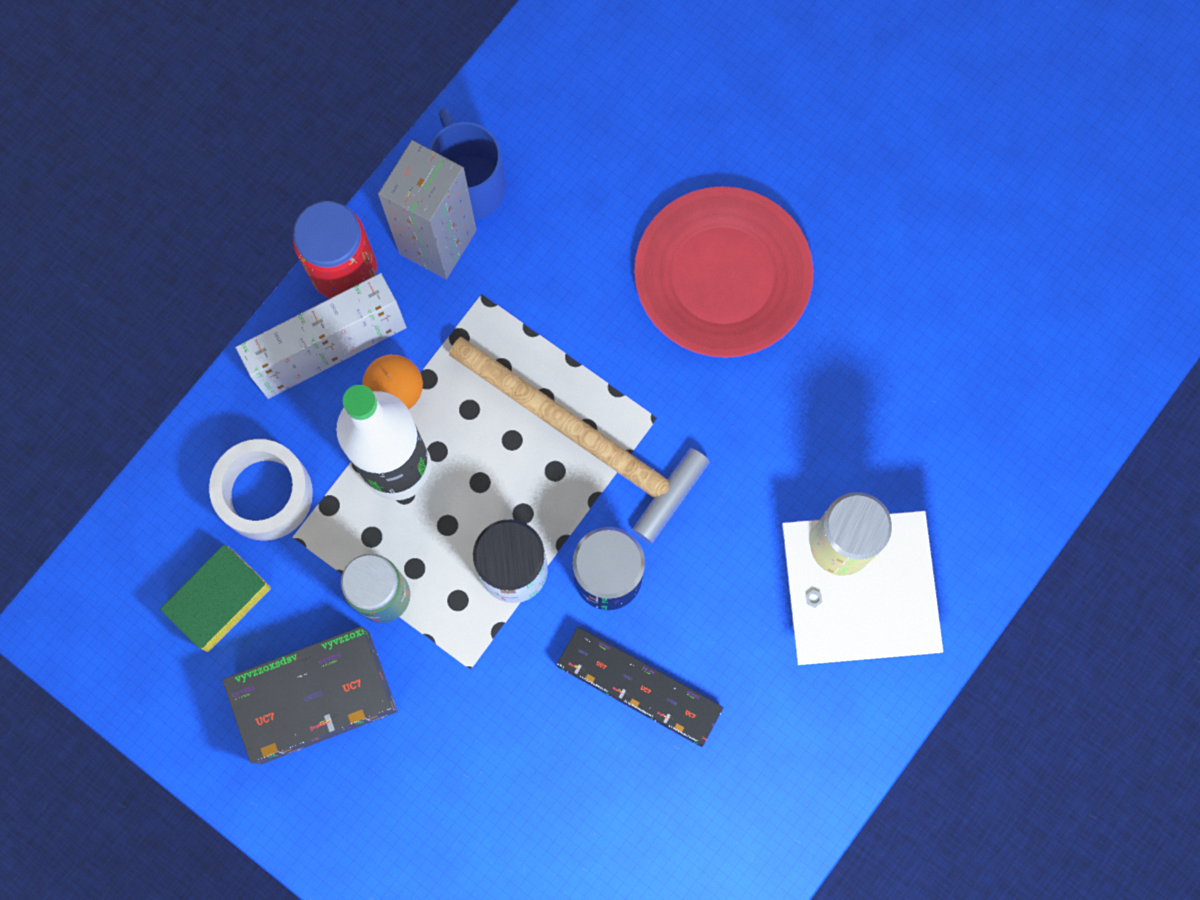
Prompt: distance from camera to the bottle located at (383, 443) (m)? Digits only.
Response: 1.66

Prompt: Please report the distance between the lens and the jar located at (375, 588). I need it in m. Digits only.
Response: 1.72

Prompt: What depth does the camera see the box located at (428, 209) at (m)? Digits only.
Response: 1.73

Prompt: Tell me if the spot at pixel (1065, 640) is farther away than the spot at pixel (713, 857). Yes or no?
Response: yes

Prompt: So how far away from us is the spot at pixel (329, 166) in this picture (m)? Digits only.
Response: 2.93

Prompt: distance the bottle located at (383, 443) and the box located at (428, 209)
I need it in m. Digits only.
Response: 0.25

